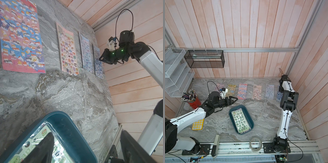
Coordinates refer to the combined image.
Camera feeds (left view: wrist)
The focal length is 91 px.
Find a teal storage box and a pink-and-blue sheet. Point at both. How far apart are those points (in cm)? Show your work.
Teal storage box: pixel (72, 131), depth: about 23.8 cm
Pink-and-blue sheet: pixel (20, 39), depth: about 23.5 cm
Offset across the image: about 25.9 cm
Depth offset = 23.8 - 23.5 = 0.3 cm
Total distance = sqrt(offset across the image^2 + depth offset^2) = sqrt(25.9^2 + 0.3^2) = 25.9 cm
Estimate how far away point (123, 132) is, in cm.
8.8
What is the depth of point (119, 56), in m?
0.460
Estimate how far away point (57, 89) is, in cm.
29.3
